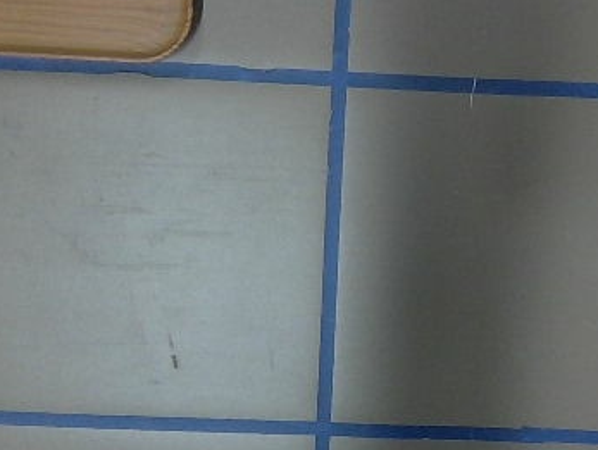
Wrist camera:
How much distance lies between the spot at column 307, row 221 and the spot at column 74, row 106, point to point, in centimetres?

Roughly 16.7 centimetres in a straight line.

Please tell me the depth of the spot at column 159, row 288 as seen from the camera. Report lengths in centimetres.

It's 54.7 centimetres away.

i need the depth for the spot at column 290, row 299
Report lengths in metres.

Close to 0.541 metres.

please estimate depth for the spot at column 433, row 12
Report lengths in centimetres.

Roughly 50.4 centimetres.

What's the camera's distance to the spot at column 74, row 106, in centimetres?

53.2 centimetres, roughly.

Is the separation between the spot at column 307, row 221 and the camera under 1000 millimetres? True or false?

true

